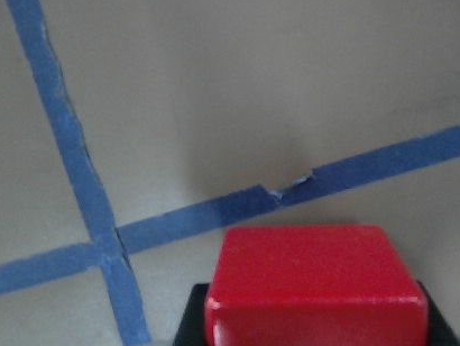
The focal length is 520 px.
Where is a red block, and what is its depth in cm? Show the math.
Location: (315, 307)
Endpoints: (205, 308), (425, 308)
Size in the image = 425 − 205 = 220 px
Actual size ≈ 4.9 cm
Depth = focal length × actual size / size in the image = 520 × 4.9 / 220 = 11.6 cm
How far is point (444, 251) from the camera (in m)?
0.168
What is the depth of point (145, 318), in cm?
17.3
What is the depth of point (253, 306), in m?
0.116
